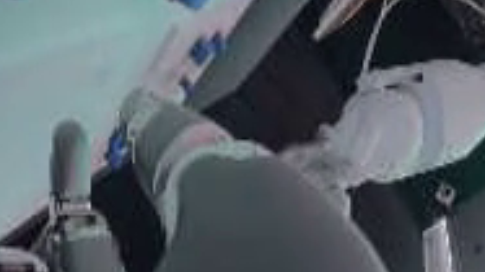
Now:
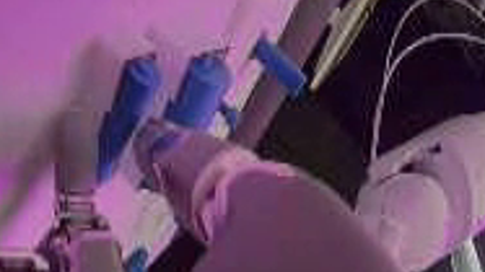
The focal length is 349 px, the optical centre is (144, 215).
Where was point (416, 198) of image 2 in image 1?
[395, 114]
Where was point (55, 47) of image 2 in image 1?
out of view
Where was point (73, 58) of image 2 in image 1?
out of view
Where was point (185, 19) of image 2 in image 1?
out of view
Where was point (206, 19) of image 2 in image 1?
out of view
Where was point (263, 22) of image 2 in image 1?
out of view
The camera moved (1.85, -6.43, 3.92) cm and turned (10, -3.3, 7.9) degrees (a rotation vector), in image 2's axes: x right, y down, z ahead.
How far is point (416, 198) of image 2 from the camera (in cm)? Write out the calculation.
Same point in image 1: (395, 114)
Lens distortion: too large to triangulate
Depth ~ 28.2 cm
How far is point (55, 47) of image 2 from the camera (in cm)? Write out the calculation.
Same point in image 1: out of view, so can't triangulate
Depth ~ 10.1 cm
